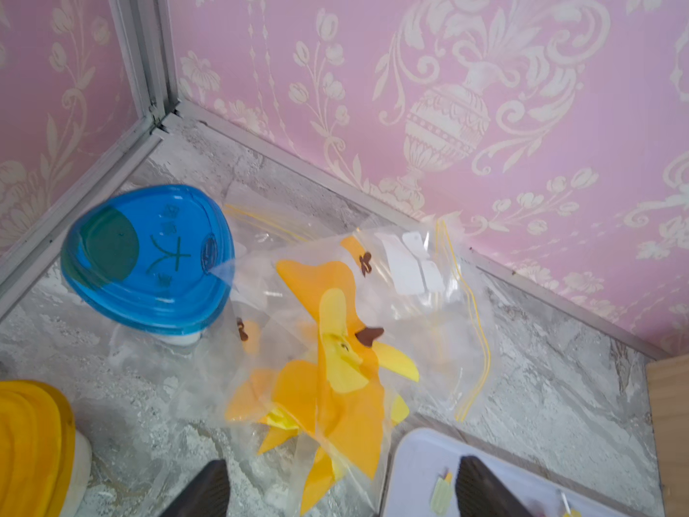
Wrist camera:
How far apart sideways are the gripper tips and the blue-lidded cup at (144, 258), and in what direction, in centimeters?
12.5 cm left.

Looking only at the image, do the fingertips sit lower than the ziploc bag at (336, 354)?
Yes.

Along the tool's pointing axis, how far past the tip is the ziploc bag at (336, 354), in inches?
Approximately 3.0 in.

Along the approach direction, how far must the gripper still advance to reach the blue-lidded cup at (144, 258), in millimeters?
Approximately 128 mm.

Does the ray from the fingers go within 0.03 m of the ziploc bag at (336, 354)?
Yes.

